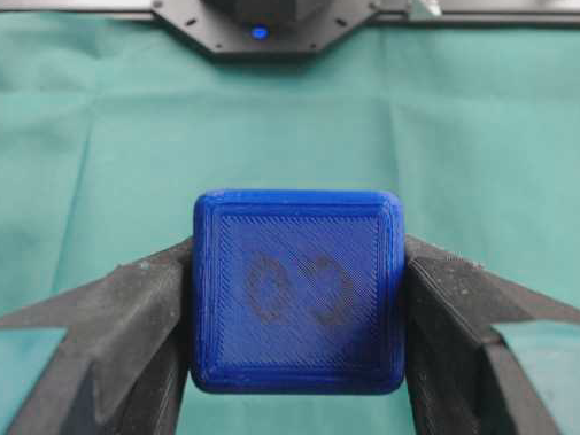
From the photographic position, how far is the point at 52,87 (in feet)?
1.954

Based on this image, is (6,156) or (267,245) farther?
(6,156)

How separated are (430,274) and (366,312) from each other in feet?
0.054

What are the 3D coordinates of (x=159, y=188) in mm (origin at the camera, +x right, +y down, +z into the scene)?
(-96, -21, 534)

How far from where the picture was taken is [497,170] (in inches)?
21.72

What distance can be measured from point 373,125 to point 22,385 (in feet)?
1.658

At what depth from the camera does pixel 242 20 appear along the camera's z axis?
616 millimetres

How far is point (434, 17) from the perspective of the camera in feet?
2.099

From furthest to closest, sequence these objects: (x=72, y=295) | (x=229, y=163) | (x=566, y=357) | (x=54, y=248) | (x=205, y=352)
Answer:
1. (x=229, y=163)
2. (x=54, y=248)
3. (x=205, y=352)
4. (x=72, y=295)
5. (x=566, y=357)

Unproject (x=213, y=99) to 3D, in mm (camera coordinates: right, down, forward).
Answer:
(-62, -95, 589)

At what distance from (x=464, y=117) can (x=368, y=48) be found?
106 mm

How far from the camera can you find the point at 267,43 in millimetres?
605

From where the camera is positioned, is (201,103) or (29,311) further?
(201,103)

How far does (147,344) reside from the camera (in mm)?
124

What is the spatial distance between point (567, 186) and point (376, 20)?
222 millimetres

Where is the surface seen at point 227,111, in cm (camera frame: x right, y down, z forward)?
(-4.9, -8.4, 58.2)

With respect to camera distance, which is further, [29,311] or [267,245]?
[267,245]

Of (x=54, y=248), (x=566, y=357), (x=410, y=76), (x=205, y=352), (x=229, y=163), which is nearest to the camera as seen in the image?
(x=566, y=357)

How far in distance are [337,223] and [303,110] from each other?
1.461ft

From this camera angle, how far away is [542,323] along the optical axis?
105 millimetres

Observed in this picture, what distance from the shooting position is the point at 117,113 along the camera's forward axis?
57.9cm

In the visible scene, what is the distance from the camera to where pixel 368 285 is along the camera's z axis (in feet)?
0.477

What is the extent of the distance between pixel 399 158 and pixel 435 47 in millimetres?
134
